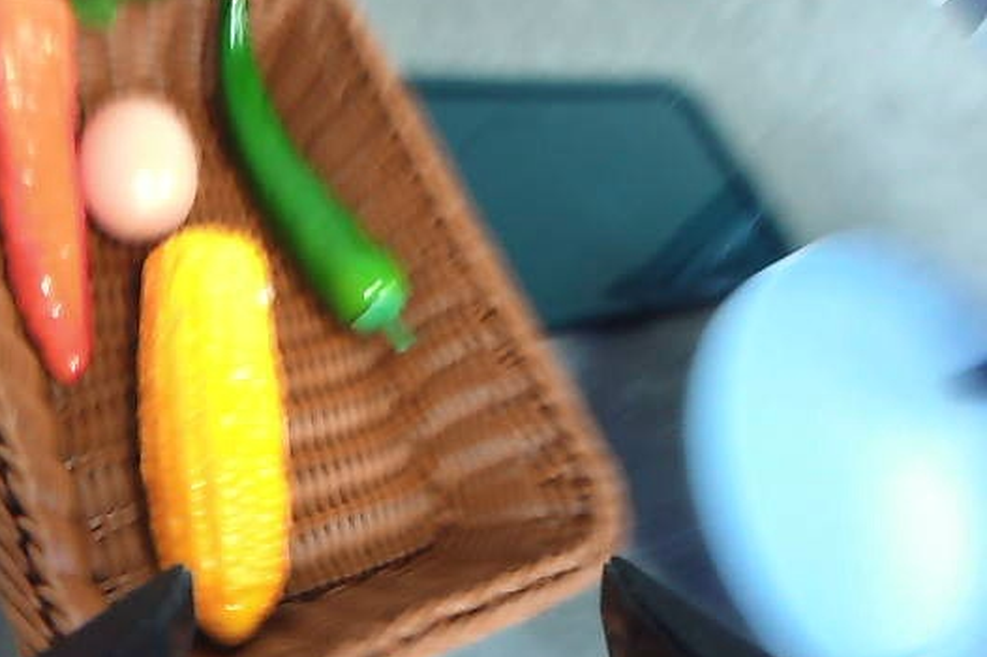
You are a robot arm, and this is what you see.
How far should the end effector advance along its axis to be level with the red-orange carrot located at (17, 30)? Use mm. Return JSON.
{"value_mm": 201}

fingertips—the green pepper distance? Use mm. Return JSON.
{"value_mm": 213}

To center the gripper on the orange-yellow corn, go left or right? Return JSON.
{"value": "left"}

Based on the wrist camera, what up or down move of the end effector aligns it with the red-orange carrot? Use mm. Return JSON. Positive means down.
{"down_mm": -80}

How far forward must the end effector still travel before its fingertips come level with the orange-yellow corn? Use mm. Return JSON.
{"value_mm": 134}

